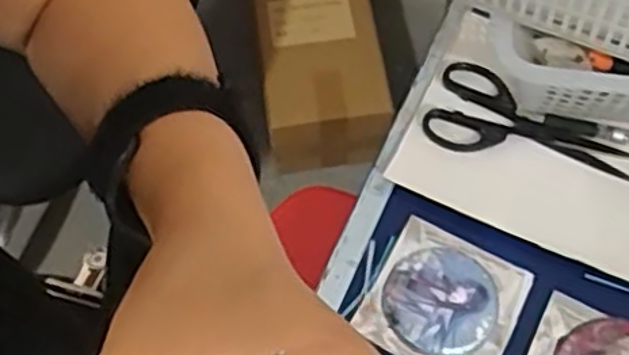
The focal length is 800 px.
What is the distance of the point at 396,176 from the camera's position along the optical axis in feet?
1.908

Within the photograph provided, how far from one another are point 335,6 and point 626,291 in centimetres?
97.4

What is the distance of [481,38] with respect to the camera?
64.4 centimetres

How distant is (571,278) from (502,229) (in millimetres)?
54

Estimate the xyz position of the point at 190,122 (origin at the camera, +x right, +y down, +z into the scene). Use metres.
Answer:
(-0.041, -0.018, 0.261)

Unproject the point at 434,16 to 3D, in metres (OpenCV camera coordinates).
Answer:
(0.244, -0.329, 1.632)

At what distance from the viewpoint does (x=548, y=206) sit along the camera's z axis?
22.13 inches

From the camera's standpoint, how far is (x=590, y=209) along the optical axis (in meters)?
0.566

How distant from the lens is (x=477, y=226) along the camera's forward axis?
0.563 metres

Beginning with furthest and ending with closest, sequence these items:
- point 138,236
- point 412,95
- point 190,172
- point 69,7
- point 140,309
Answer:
1. point 412,95
2. point 69,7
3. point 138,236
4. point 190,172
5. point 140,309

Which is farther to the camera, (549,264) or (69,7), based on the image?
(549,264)

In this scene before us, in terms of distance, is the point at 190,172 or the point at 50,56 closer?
the point at 190,172

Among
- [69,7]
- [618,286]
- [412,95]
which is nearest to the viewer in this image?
[69,7]

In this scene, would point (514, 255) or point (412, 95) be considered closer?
point (514, 255)

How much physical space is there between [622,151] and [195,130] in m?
0.426

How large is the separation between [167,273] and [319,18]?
1261 mm

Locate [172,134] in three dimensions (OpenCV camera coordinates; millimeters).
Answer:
(-46, -14, 258)

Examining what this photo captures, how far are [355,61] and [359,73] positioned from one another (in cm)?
2.7

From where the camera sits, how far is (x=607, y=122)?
598mm

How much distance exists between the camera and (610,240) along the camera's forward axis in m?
0.553

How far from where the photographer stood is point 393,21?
5.236ft

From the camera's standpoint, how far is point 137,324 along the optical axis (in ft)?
0.640

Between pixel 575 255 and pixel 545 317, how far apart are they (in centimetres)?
4.8
